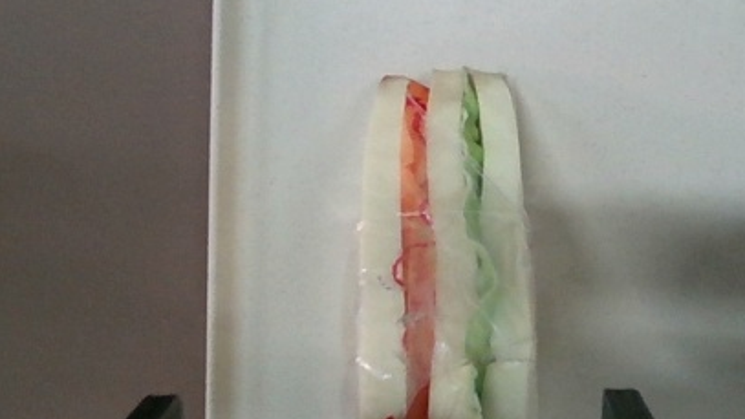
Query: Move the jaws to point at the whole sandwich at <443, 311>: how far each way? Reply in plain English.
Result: In the wrist camera view, aligning the jaws with the whole sandwich at <443, 311> takes a move of 1.3 cm to the right and 0.5 cm up.
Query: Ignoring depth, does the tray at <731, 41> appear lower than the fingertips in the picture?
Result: No.
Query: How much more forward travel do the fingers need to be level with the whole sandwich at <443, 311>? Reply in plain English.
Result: Depth-wise, along the approach, the whole sandwich at <443, 311> lies in front of the fingers by 2.1 cm.
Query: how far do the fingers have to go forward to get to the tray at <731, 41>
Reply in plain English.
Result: For the fingertips to be even with the tray at <731, 41>, the arm must advance 8.3 cm.
